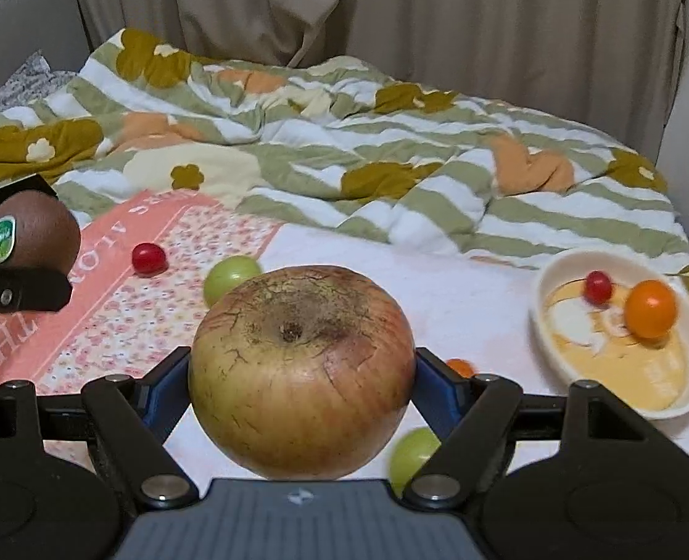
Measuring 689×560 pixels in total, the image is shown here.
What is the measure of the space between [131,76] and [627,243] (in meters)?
1.252

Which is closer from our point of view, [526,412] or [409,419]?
[526,412]

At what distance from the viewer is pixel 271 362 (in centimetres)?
11.0

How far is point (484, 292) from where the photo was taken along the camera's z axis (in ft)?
1.383

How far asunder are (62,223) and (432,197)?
0.685m

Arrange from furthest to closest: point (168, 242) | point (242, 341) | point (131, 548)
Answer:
1. point (168, 242)
2. point (242, 341)
3. point (131, 548)

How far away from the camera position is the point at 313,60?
1.427 metres

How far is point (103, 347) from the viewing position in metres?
0.347

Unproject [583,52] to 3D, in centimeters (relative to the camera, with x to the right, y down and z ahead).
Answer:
(79.2, -70.9, 121.0)

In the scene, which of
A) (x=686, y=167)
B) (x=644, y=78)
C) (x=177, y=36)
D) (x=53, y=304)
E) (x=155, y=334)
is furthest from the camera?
(x=177, y=36)

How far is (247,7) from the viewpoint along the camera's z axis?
1.273m

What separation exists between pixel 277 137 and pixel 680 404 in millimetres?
941

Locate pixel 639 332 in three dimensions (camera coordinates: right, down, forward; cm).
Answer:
(27.6, 5.2, 36.4)

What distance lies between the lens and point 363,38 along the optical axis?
4.461 ft

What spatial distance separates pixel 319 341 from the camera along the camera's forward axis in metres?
0.114

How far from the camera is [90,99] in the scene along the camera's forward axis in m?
1.028

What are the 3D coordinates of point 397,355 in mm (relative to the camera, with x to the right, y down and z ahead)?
(14, 20, 119)

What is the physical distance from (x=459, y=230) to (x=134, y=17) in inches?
56.21

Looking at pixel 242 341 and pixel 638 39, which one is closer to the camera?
pixel 242 341

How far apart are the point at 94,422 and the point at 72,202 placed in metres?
0.926

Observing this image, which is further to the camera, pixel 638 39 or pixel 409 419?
pixel 638 39

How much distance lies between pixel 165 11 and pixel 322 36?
0.579 m

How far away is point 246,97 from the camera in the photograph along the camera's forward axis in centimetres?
112.3
